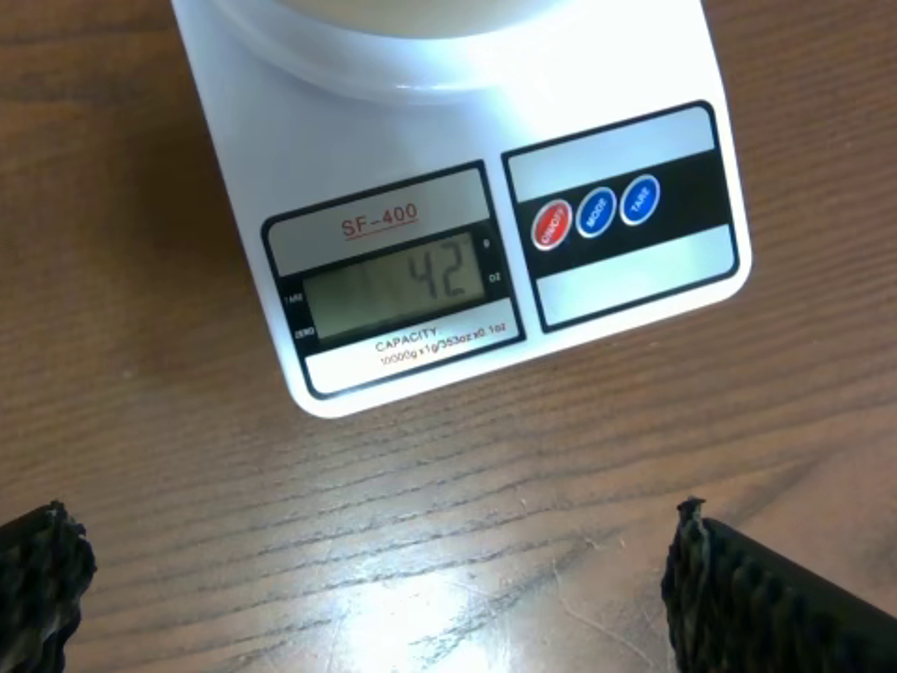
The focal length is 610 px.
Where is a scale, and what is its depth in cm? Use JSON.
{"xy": [483, 178], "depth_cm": 17.6}
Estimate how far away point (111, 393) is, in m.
0.19
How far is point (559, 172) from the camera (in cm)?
17.9
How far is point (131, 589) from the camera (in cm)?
18.9
